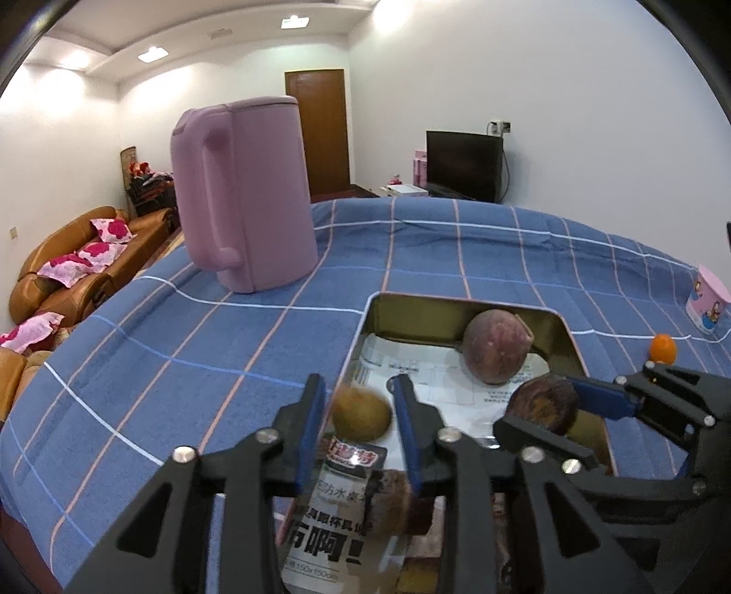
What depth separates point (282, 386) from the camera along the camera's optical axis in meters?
0.19

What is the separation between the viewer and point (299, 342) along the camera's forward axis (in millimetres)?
227

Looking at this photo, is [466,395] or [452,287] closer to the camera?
[466,395]

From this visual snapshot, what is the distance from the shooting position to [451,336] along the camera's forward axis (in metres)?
0.21

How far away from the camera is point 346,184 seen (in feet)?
13.61

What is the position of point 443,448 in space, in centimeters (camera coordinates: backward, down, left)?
(-7.2, 4.0, -2.5)

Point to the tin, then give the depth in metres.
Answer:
[411, 315], 0.212 metres

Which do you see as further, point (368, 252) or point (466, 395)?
point (368, 252)

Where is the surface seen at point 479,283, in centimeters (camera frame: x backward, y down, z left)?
(-29.8, -3.4, -14.0)

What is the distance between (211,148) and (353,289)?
0.687 ft

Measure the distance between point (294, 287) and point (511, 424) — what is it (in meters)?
0.26

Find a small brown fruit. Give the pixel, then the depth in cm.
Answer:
(361, 414), 10.1 cm

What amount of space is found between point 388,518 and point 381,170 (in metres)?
3.52

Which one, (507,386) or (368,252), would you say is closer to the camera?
(507,386)

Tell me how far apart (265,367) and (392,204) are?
28.9 cm

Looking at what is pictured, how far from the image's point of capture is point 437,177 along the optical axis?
1836 mm

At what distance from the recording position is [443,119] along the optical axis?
1.75m

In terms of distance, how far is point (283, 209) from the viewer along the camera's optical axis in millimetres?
283

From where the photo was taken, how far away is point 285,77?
287.8cm
